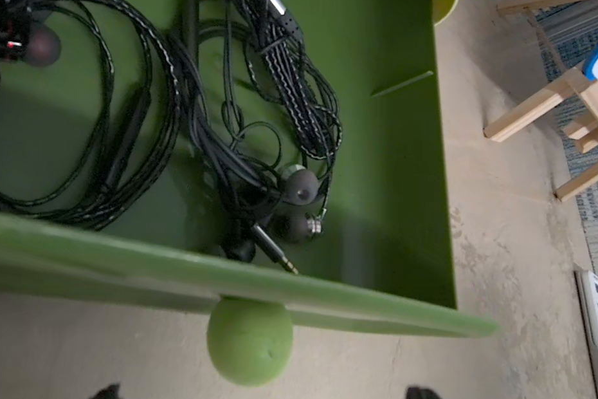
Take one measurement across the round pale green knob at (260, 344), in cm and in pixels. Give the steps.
Real size ≈ 2.2 cm
Edges: (207, 337), (290, 348)
Size in the image = √((290 - 207)² + (348 - 337)²) = 84 px
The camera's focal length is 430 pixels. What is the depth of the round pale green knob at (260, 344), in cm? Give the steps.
Depth = focal length · real size / size in the image = 430 · 2.2 / 84 = 11.3 cm
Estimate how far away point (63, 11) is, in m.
0.132
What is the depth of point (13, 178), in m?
0.116
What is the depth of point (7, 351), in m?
0.111
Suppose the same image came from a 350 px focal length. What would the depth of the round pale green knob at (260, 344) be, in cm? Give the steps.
Depth = focal length · real size / size in the image = 350 · 2.2 / 84 = 9.2 cm
